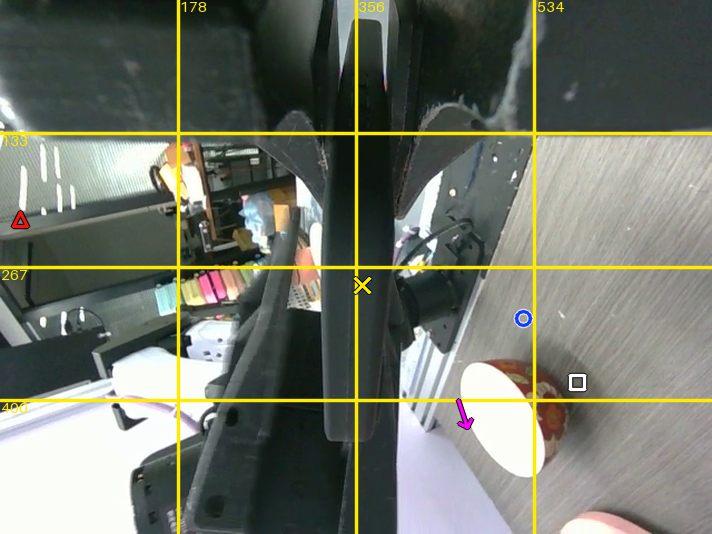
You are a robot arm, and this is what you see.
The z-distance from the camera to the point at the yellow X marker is 7 centimeters.
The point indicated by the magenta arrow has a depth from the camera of 62 centimeters.
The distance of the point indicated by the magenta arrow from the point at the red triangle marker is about 519 centimeters.
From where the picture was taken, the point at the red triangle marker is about 436 centimeters away.
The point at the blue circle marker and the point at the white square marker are 8 centimeters apart.
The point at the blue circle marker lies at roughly 46 centimeters from the camera.
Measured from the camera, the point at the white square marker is 41 centimeters away.
